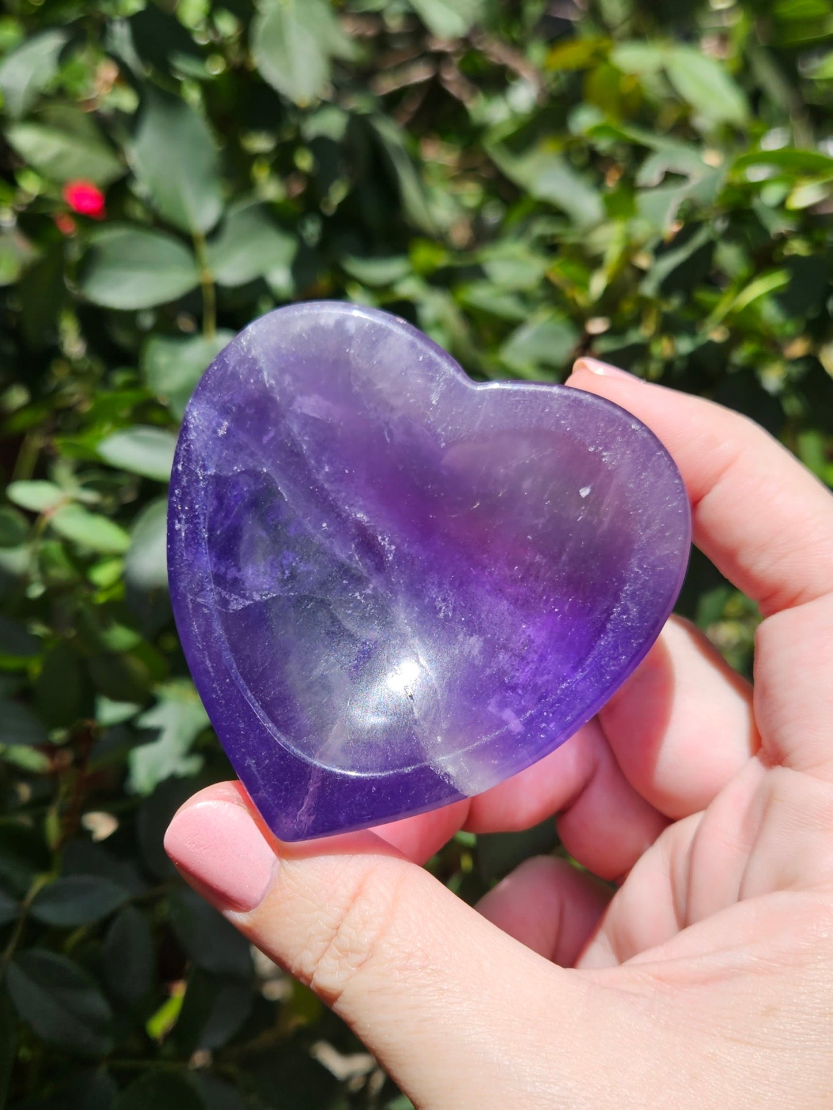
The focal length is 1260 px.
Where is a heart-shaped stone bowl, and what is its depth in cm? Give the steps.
Position in the image: (404, 564)
Edge pixels: (169, 555), (679, 577)
Span in pixels = √((679 - 169)² + (577 - 555)²) = 510 px
True span ≈ 6.9 cm
Distance = focal length · true span / span in pixels = 1260 · 6.9 / 510 = 17.0 cm
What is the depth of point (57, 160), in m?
0.199
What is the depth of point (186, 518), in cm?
17.2
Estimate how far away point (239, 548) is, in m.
0.172
